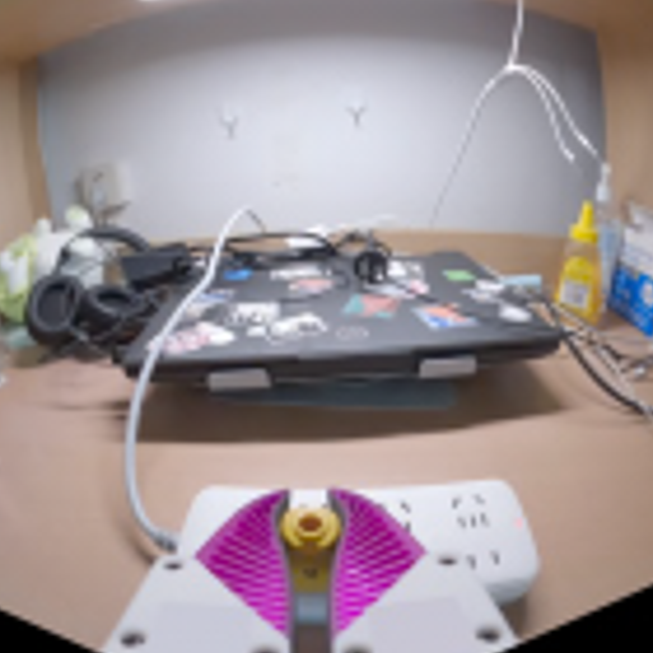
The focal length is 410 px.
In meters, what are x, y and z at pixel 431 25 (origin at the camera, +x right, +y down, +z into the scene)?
(0.193, -0.521, 0.546)

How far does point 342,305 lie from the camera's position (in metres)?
0.361

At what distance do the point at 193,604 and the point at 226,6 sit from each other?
0.780 meters

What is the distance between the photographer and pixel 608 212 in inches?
17.27

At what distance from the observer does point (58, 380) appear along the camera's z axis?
366mm

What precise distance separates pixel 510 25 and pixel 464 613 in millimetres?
833

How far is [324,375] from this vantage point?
0.961 feet

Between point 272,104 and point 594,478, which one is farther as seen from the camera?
point 272,104

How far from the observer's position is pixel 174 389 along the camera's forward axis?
35.1cm

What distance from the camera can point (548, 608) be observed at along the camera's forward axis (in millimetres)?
149

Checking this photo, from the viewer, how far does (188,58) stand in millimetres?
570

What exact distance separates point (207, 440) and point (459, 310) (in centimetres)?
23.4

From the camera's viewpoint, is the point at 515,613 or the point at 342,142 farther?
the point at 342,142

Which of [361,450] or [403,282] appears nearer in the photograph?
[361,450]

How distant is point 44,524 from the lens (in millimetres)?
199

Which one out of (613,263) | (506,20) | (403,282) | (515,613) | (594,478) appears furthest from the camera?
(506,20)

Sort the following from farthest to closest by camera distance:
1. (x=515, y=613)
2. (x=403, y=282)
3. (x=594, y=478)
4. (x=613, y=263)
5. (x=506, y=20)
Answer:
1. (x=506, y=20)
2. (x=613, y=263)
3. (x=403, y=282)
4. (x=594, y=478)
5. (x=515, y=613)

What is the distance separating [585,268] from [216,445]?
1.436 ft

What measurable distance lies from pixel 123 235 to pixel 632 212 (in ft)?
2.434

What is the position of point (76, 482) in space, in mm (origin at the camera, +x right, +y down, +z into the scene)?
(-179, 114, 239)

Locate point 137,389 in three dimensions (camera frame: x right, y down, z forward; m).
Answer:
(-0.129, 0.043, 0.258)

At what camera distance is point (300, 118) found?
63.1cm

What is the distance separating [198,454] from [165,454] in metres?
0.026
